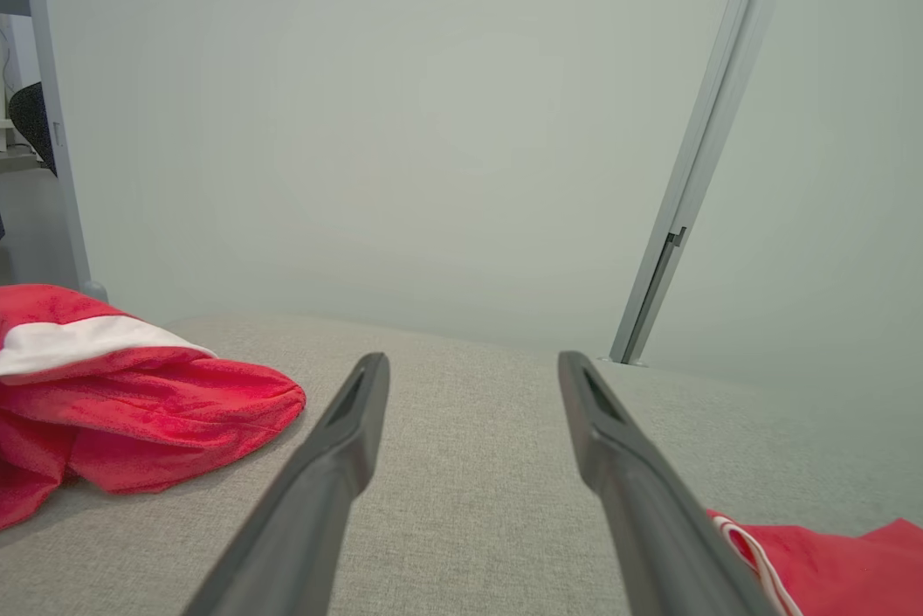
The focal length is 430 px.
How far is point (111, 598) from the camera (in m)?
0.19
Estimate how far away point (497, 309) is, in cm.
78.0
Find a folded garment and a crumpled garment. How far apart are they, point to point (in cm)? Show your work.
Folded garment: at (875, 568), depth ≈ 22.3 cm
Crumpled garment: at (82, 403), depth ≈ 21.0 cm
Gap across the image ≈ 42.8 cm
Depth gap = 22.3 - 21.0 = 1.3 cm
Distance = √(gap across the image² + depth gap²) = √(42.8² + 1.3²) = 42.8 cm
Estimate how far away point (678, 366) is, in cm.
84.2
